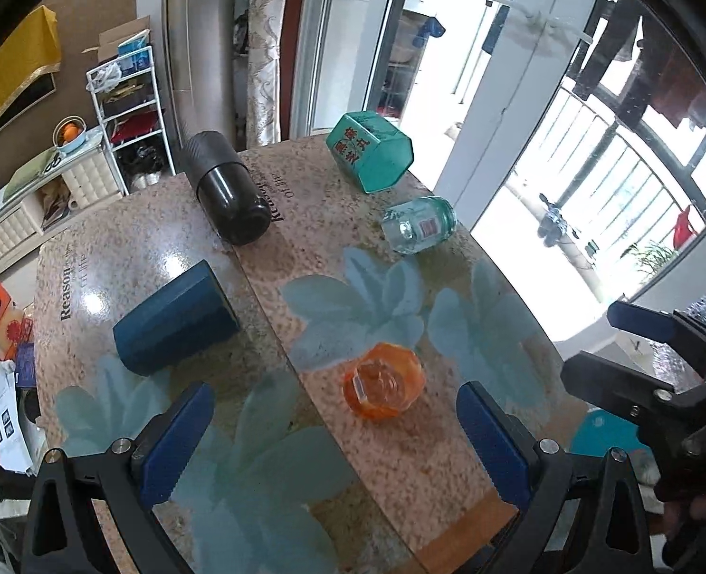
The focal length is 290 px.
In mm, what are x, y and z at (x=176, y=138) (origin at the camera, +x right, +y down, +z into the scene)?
(-929, -814, 1211)

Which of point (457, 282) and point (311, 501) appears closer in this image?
point (311, 501)

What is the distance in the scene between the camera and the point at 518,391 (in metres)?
0.298

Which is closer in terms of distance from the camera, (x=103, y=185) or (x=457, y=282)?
(x=457, y=282)

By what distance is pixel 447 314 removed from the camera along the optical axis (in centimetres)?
33.4

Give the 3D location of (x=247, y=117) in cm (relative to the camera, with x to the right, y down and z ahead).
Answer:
(-52.4, -87.2, 124.0)

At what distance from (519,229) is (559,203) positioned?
55.3cm

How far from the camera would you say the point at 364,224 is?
38.1 cm

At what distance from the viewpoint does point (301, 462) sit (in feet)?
0.732

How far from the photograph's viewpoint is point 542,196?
181.4 centimetres

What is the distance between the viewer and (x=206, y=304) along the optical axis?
0.698 feet

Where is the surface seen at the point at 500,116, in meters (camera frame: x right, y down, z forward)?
(0.346, -0.399, 0.534)

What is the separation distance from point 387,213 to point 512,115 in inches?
18.48

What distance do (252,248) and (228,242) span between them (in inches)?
1.32

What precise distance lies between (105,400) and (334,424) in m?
0.241

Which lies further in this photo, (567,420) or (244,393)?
(567,420)

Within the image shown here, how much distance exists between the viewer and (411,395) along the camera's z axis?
22.4cm

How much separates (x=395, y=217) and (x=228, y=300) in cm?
21.1

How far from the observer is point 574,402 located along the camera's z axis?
0.303 m

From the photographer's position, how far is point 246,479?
0.204m

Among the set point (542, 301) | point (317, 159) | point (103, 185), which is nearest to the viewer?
point (317, 159)

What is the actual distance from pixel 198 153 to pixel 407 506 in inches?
18.09

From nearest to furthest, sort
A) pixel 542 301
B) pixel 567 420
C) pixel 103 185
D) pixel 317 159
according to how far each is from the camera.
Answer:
pixel 567 420, pixel 317 159, pixel 103 185, pixel 542 301
